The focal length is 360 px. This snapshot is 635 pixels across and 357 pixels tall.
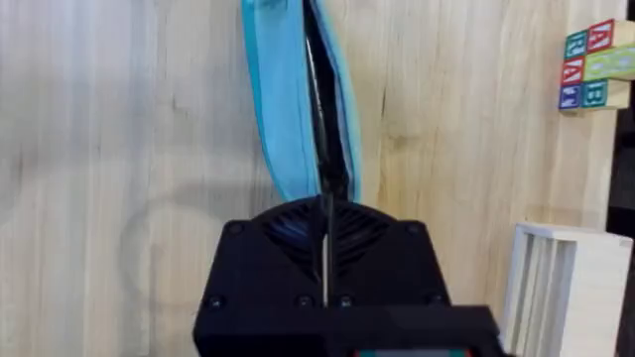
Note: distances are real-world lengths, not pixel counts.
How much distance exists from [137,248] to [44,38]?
204 millimetres

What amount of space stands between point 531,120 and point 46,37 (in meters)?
0.51

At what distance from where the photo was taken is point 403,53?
1.290 feet

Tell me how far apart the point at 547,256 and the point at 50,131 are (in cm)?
52.0

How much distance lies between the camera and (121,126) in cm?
33.5

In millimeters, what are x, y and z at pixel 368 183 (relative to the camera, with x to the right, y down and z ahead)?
(51, 12, 394)

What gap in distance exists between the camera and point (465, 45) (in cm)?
41.0

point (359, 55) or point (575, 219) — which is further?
point (575, 219)

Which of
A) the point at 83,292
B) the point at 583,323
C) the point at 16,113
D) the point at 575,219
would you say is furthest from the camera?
the point at 575,219

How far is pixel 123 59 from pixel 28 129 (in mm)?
102

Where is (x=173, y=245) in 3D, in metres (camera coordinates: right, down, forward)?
(-0.144, 0.070, 0.352)

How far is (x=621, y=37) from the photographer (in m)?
0.39

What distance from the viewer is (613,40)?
0.39 m

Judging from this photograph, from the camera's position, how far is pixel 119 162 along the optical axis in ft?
1.11

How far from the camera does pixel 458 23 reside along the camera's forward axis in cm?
40.7

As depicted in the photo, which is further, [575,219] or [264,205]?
[575,219]

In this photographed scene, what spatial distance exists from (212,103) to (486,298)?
1.263 feet

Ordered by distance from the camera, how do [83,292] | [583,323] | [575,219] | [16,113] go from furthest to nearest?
[575,219] → [583,323] → [83,292] → [16,113]

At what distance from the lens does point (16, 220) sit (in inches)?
12.66

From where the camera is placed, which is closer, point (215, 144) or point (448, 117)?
point (215, 144)

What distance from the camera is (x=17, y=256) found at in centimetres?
32.4

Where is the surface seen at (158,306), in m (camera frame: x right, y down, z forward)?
(-0.159, 0.130, 0.353)

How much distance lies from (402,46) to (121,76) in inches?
11.08
